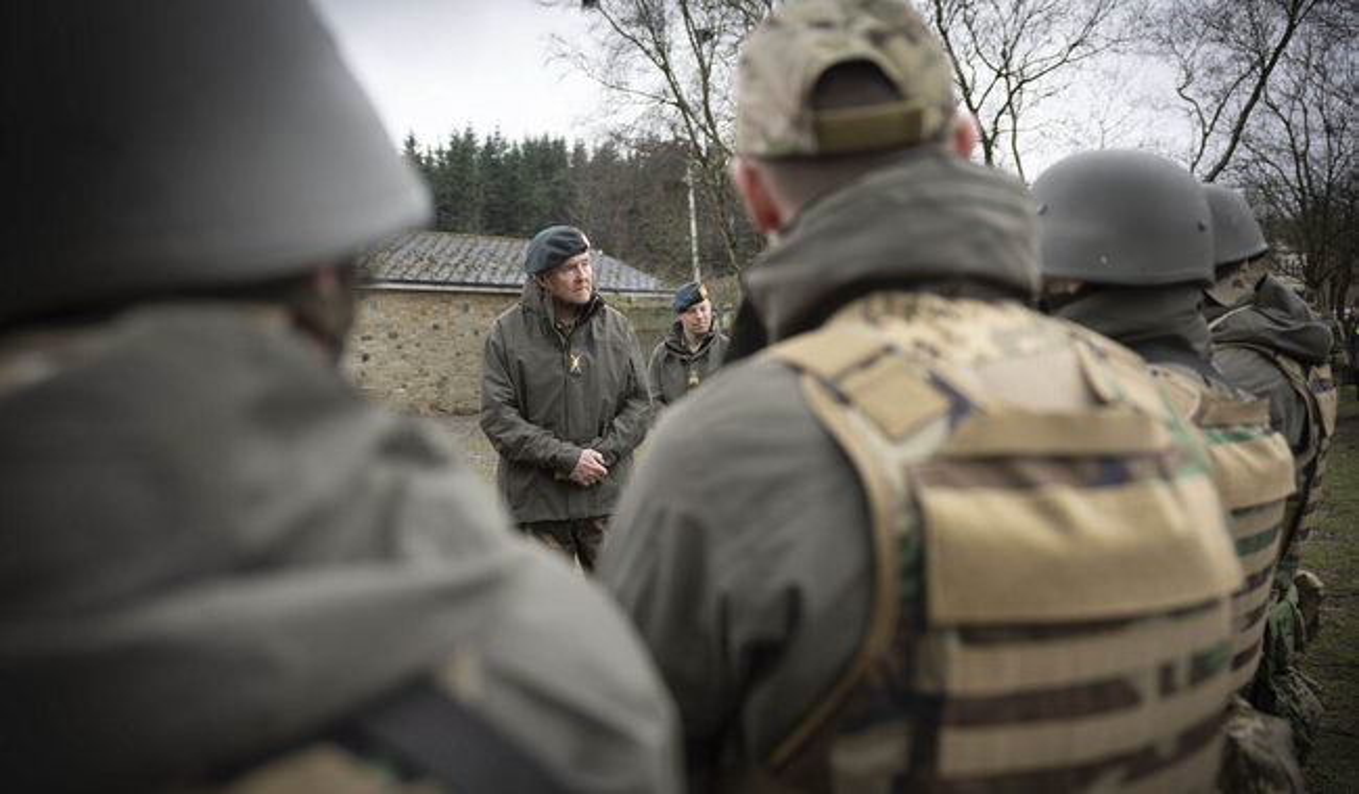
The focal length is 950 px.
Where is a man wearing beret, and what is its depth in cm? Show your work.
Position in the image: (561, 398)
Opposite edges: (557, 226), (569, 556)
Size in the image = sqrt((569 - 557)^2 + (556 - 226)^2) = 330 px
Real size: about 94.3 cm
Distance from the camera = focal length * real size / size in the image = 950 * 94.3 / 330 = 271.5 cm
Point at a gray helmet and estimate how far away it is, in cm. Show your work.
Position in the image: (1123, 220)
Opposite edges: (1033, 195), (1211, 241)
Size in the image = sqrt((1211 - 1033)^2 + (241 - 195)^2) = 184 px
Real size: about 30.9 cm
Distance from the camera = focal length * real size / size in the image = 950 * 30.9 / 184 = 159.5 cm
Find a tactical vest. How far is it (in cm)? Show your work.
Position in the image: (1242, 494)
Opposite edges: (1222, 393), (1251, 678)
Size in the image = sqrt((1251 - 1222)^2 + (678 - 393)^2) = 286 px
Real size: about 42.6 cm
Distance from the camera = focal length * real size / size in the image = 950 * 42.6 / 286 = 141.5 cm
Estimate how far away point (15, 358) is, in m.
0.633
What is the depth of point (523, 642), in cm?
68.7
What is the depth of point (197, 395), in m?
0.625
